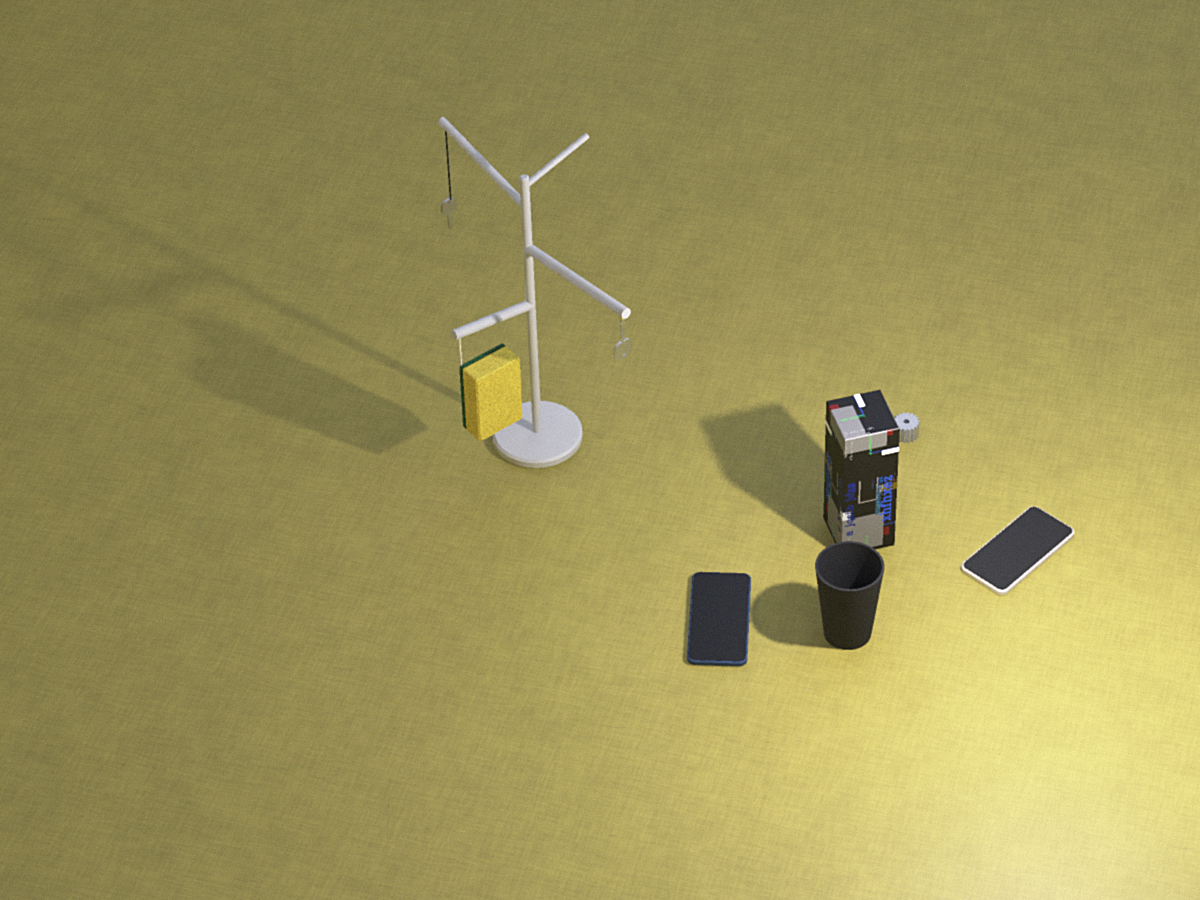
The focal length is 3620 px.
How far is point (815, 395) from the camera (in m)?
4.541
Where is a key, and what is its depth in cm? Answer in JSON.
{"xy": [623, 345], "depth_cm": 420.3}
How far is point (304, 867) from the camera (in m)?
4.018
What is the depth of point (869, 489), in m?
4.270
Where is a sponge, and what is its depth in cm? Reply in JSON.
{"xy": [491, 392], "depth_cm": 432.9}
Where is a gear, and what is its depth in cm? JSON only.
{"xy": [908, 427], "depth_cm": 446.3}
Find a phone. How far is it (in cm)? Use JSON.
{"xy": [1017, 550], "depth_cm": 432.8}
